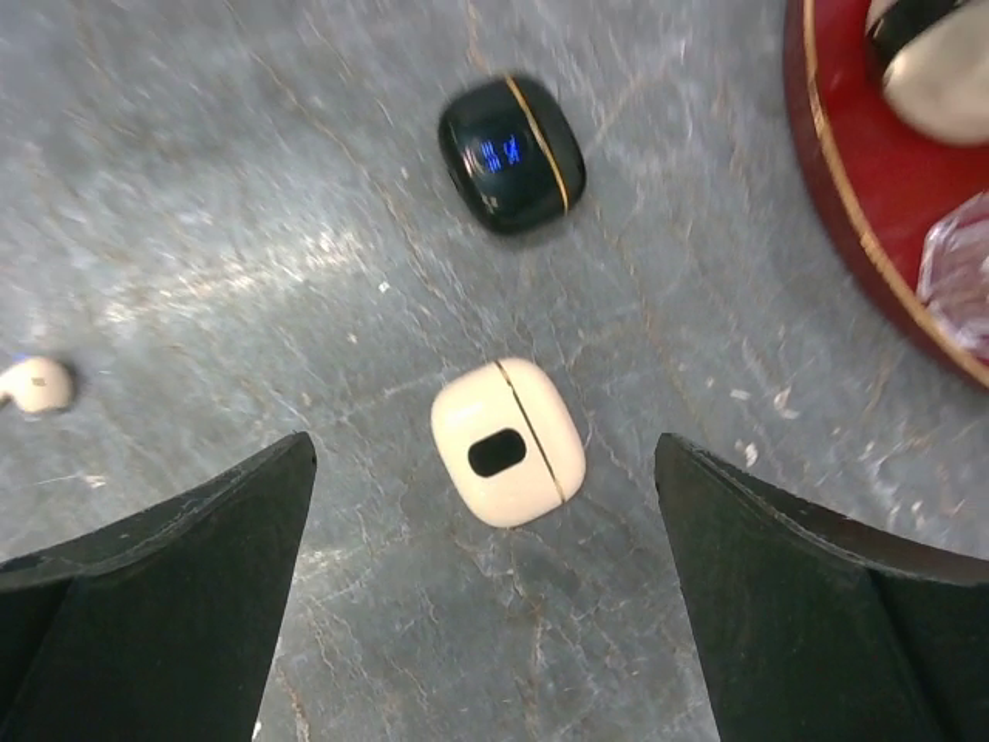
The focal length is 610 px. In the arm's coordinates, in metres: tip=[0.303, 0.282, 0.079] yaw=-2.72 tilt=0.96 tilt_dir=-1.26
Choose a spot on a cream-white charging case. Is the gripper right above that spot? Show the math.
Cream-white charging case: pixel (506, 436)
Spot straight below the gripper: (463, 449)
Offset right in the image ≈ 0.014 m
Offset up in the image ≈ 0.004 m
Image right, in the arm's axes = (cos(yaw), sin(yaw)) = (cos(-2.72), sin(-2.72)) = (-0.912, -0.409)
Image up, in the arm's axes = (-sin(yaw), cos(yaw)) = (0.409, -0.912)
Move = offset right × image right + offset up × image up = 0.014 × (-0.912, -0.409) + 0.004 × (0.409, -0.912) = (-0.011, -0.009) m
New position = tip + move = (0.303, 0.282) + (-0.011, -0.009) = (0.292, 0.273) m
Distance to move = √((-0.011)² + (-0.009)²) = 0.014 m
Lined up (within 0.02 m)? 0.014 < 0.02, so yes
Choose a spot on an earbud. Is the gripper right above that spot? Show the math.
Earbud: pixel (39, 385)
Spot straight below the gripper: (463, 449)
Offset right in the image ≈ -0.132 m
Offset up in the image ≈ 0.020 m
Image right, in the arm's axes = (cos(yaw), sin(yaw)) = (cos(-2.72), sin(-2.72)) = (-0.912, -0.409)
Image up, in the arm's axes = (-sin(yaw), cos(yaw)) = (0.409, -0.912)
Move = offset right × image right + offset up × image up = -0.132 × (-0.912, -0.409) + 0.020 × (0.409, -0.912) = (0.129, 0.036) m
New position = tip + move = (0.303, 0.282) + (0.129, 0.036) = (0.432, 0.318) m
Distance to move = √(0.129² + 0.036²) = 0.134 m
Lined up (within 0.02 m)? 0.134 ≥ 0.02, so no
